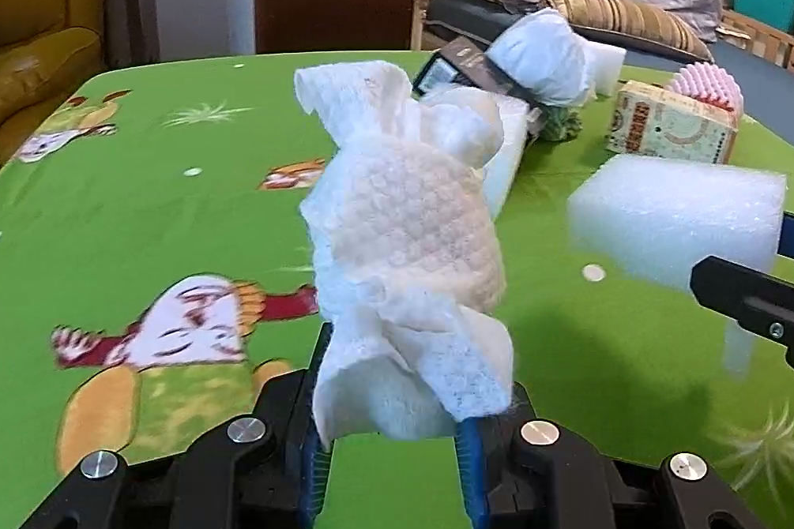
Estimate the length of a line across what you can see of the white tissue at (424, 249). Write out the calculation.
Actual size ≈ 4.0 cm
Edge pixels: (313, 255), (498, 246)
Apparent size = √((498 − 313)² + (255 − 246)²) = 185 px
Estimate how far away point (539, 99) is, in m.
0.322
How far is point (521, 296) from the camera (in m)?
0.222
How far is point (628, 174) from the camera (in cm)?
17.8
